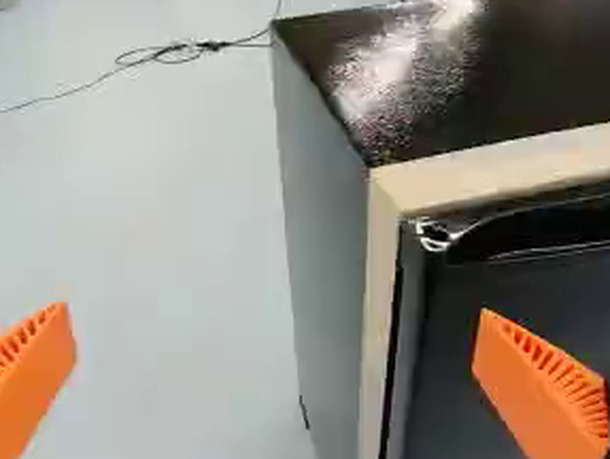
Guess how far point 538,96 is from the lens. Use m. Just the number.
0.41

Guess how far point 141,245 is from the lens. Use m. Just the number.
1.53

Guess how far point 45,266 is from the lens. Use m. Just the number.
1.47

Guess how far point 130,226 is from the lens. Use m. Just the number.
1.61

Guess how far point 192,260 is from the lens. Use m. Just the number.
1.47

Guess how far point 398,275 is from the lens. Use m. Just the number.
0.34

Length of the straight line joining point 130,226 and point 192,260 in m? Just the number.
0.29

